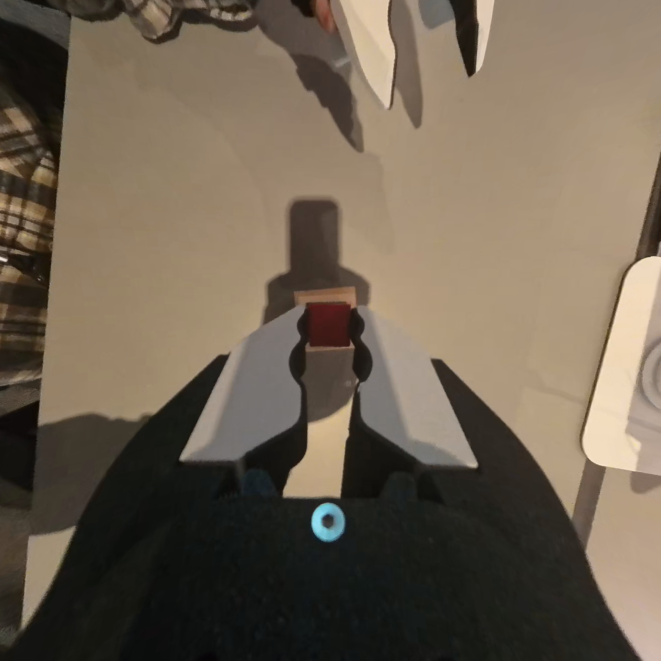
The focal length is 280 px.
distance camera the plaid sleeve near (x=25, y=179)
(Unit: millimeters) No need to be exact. 269 mm
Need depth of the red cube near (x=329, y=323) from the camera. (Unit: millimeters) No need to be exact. 128 mm
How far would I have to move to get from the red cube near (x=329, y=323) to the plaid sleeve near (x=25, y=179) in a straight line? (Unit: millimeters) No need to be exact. 356 mm
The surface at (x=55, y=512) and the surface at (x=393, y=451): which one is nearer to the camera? The surface at (x=393, y=451)
